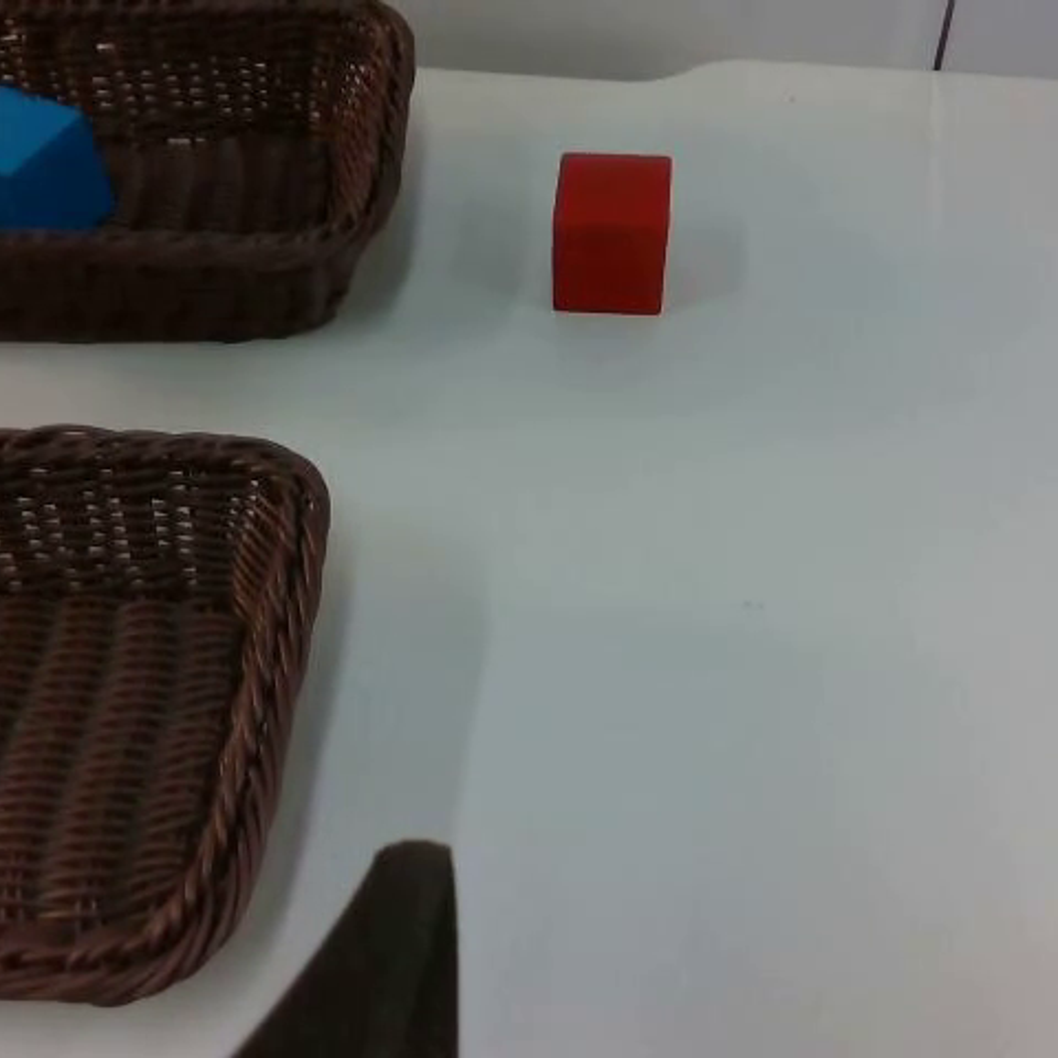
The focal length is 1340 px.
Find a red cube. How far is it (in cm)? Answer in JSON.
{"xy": [611, 228], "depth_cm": 56.2}
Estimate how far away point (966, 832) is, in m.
0.429
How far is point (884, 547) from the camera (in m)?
0.506
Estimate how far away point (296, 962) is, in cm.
40.8
